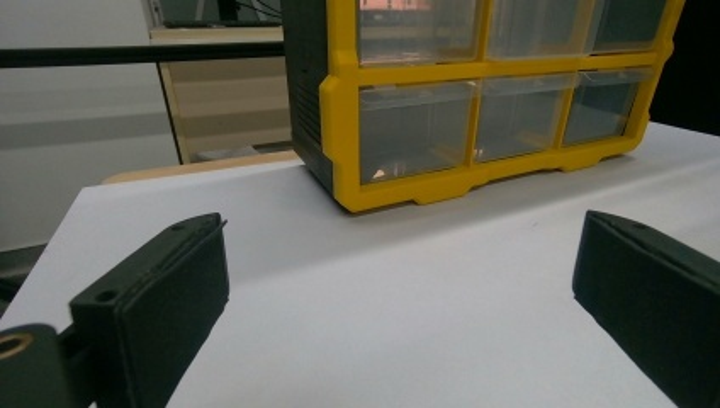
Q1. What is the depth value of the organizer located at (483, 94)? [centimeters] Number only.
A1. 31.5

Q2. What distance is there between the spot at (53, 386) and the organizer located at (483, 94)? [centimeters] Number only.
A2. 32.7

Q3. How far would I have to move to get from the spot at (452, 276) to the spot at (554, 359) in a straight line? [centimeters] Number only.
A3. 7.8

Q4. What depth does the camera see the spot at (73, 279) at? [centimeters] Number only.
A4. 24.5

Q5. How much more distant from the viewpoint is the spot at (554, 359) than the spot at (53, 386)? [centimeters] Number only.
A5. 13.8

Q6. What's the distance to the spot at (253, 131) from the camera position? [centimeters] Number only.
A6. 145.0

Q7. Which is the more faraway one, the spot at (675, 96) or the spot at (78, 94)?
A7. spot at (78, 94)

